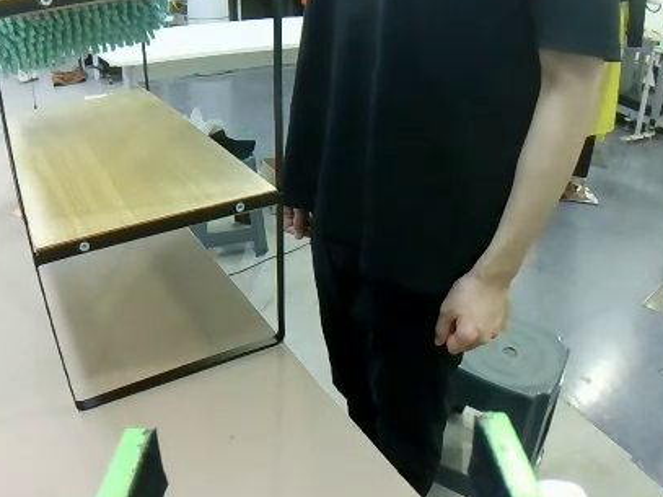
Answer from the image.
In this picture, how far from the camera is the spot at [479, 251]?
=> around 66.0 centimeters
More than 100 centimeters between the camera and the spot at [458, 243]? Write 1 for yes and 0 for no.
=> 0
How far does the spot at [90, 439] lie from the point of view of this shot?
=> around 44.2 centimeters
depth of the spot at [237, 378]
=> around 51.9 centimeters
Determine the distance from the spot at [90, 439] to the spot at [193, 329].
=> around 16.7 centimeters
